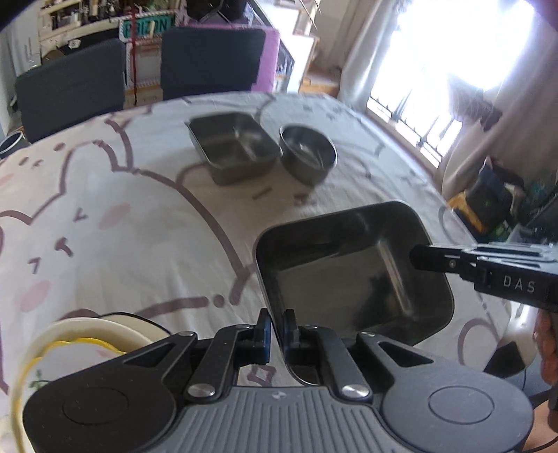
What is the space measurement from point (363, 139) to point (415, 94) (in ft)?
7.741

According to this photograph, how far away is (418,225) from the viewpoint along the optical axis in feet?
0.579

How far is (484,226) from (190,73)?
1.906m

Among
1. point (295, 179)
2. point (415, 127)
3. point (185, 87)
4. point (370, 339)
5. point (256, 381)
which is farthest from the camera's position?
point (415, 127)

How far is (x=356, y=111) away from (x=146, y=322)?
285.7 centimetres

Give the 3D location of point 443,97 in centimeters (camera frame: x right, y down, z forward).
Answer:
(109.3, -104.1, 122.2)

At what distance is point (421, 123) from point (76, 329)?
112.21 inches

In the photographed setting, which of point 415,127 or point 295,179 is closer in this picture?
point 295,179

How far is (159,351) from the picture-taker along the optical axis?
3.08 inches

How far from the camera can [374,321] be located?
0.189 metres

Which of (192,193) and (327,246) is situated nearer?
(327,246)

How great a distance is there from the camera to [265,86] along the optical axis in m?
1.697

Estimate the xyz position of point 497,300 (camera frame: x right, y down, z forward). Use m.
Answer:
(0.416, 0.087, 0.357)

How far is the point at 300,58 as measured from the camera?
1.843 metres

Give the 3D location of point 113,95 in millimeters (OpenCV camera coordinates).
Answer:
(-551, -534, 620)

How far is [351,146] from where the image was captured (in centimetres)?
48.3

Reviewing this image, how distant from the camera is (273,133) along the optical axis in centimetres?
44.3

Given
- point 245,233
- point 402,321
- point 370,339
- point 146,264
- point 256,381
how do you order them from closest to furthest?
point 370,339 → point 402,321 → point 256,381 → point 146,264 → point 245,233

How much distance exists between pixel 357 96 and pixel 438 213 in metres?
2.478

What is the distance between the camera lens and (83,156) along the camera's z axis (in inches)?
12.60

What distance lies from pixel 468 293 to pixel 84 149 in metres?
0.694

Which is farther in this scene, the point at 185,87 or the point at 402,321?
the point at 185,87

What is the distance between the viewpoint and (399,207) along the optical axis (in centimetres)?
18.8
